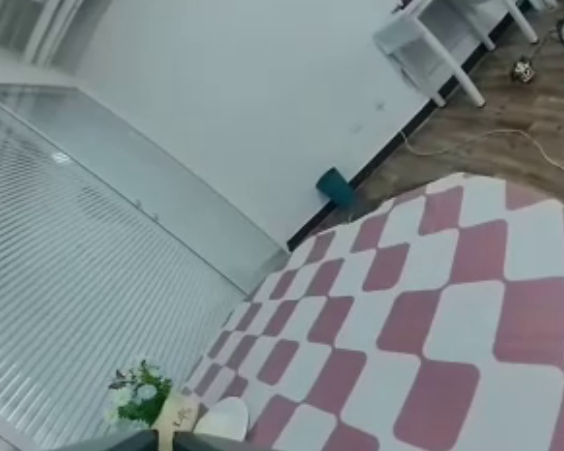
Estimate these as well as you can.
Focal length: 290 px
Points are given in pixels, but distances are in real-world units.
Between the spot at pixel column 41, row 380 and the spot at pixel column 57, row 225, the distance is 22 in.
The distance from the camera to the spot at pixel column 41, row 380 comes out to 16 in.
Looking through the camera, the spot at pixel column 22, row 434 is about 12 in away.
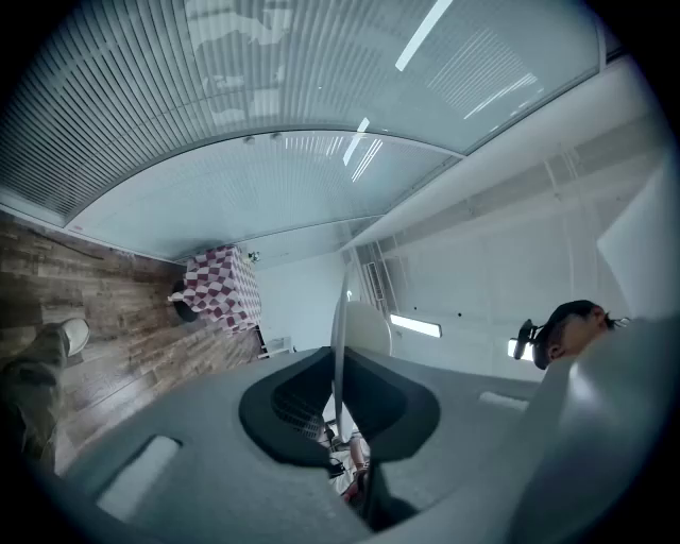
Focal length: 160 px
Between the spot at pixel column 428, row 211 and the spot at pixel column 324, row 190, the distance is 69 in.
The distance from the camera to the spot at pixel column 428, row 211 comes out to 80 in.
Looking through the camera, the spot at pixel column 396, row 340 is about 153 in away.
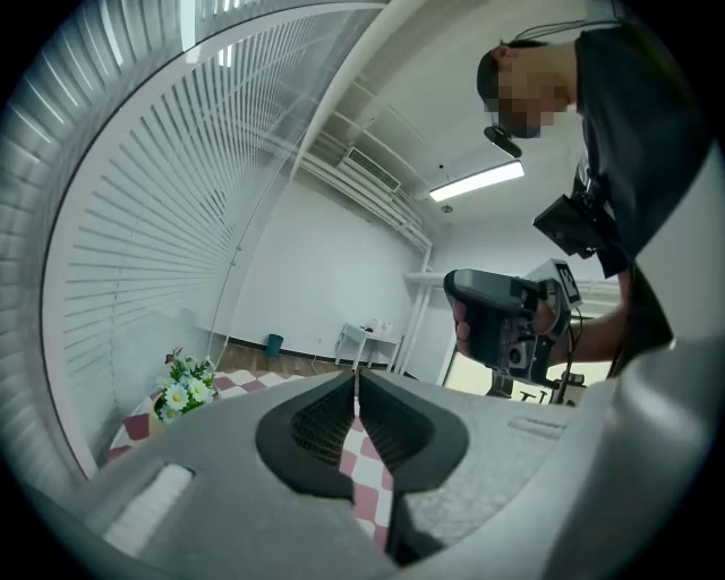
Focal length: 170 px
Between the spot at pixel column 329, row 355 and the spot at pixel column 324, row 173, the distance is 112 in.
The distance from the camera to the spot at pixel column 324, row 173 comes out to 82 in.
Looking through the camera, the spot at pixel column 485, row 298 is about 5 in away.
